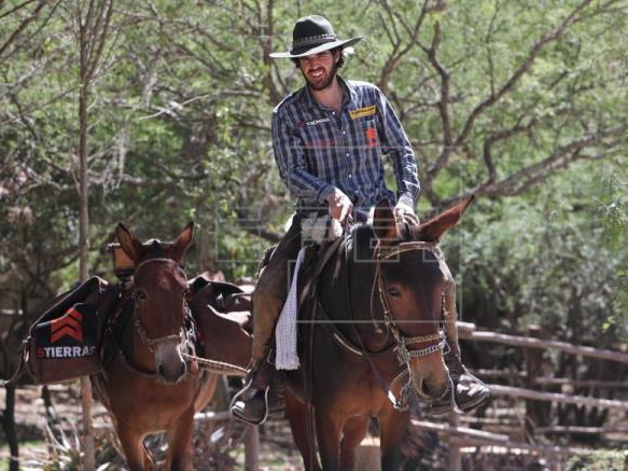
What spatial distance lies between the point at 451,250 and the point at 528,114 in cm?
422

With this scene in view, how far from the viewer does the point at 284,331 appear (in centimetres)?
1231

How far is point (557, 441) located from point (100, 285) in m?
12.5

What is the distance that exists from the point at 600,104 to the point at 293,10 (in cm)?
405

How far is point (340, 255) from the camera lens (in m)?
12.1

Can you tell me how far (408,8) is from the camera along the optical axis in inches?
870

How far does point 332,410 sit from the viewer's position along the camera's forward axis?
11844 mm

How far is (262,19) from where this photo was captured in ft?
70.6

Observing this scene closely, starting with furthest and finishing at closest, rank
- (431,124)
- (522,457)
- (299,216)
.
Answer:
1. (431,124)
2. (522,457)
3. (299,216)

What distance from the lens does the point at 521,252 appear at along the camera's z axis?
2897 cm

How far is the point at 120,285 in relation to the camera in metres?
15.7

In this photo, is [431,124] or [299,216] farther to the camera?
[431,124]

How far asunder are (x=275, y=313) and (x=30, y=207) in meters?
12.6

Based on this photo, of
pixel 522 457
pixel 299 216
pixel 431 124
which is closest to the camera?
pixel 299 216

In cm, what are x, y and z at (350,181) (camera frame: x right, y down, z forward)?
(22, -32, 1292)

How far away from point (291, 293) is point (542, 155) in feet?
47.9

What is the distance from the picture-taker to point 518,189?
24.2 metres

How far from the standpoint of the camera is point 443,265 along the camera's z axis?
11164 mm

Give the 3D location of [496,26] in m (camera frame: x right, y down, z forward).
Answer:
(1.98, -2.27, 23.76)

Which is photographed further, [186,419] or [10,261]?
[10,261]

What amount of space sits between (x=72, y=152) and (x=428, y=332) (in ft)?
31.0

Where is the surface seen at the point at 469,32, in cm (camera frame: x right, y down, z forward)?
(165, -215, 2323)

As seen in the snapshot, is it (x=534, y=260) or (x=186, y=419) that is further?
(x=534, y=260)
